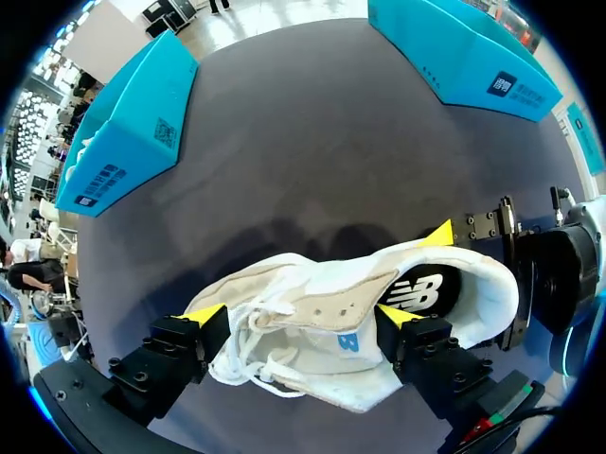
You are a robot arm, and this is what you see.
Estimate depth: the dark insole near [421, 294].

It's roughly 14.0 cm from the lens.

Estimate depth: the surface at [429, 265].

It's roughly 14.0 cm from the lens.

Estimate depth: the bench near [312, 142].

It's roughly 21.7 cm from the lens.

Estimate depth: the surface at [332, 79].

It's roughly 22.5 cm from the lens.

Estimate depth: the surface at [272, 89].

It's roughly 24.0 cm from the lens.

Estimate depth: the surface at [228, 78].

It's roughly 26.5 cm from the lens.

